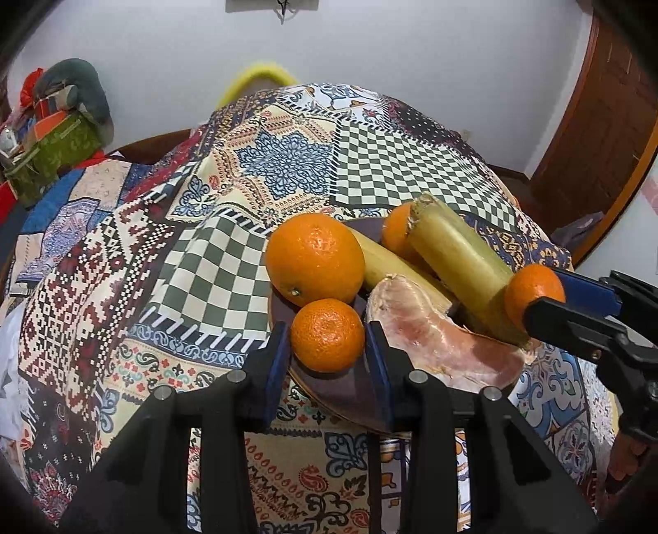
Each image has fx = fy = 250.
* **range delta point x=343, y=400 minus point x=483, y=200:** -162 millimeters
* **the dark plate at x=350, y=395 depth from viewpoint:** 124 millimeters
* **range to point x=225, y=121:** 365 millimeters
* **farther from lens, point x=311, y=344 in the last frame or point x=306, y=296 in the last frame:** point x=306, y=296 in the last frame
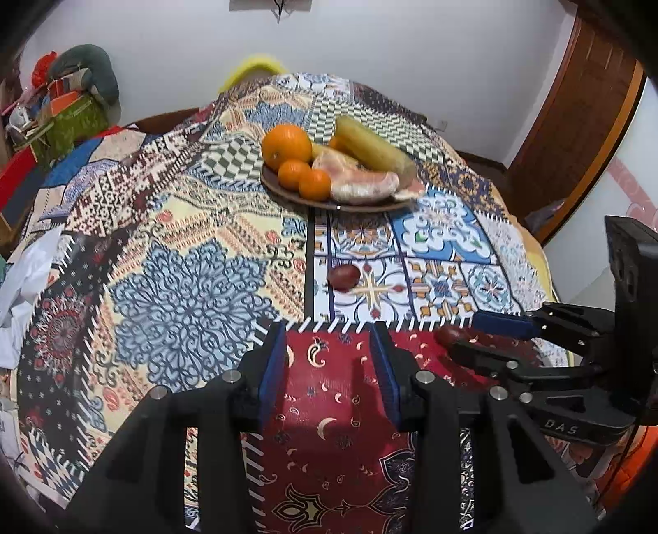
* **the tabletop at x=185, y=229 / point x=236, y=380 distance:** 177 millimeters
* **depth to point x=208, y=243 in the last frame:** 204 millimeters
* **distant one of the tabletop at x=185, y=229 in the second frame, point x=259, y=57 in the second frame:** point x=259, y=57 in the second frame
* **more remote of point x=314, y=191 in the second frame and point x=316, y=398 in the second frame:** point x=314, y=191 in the second frame
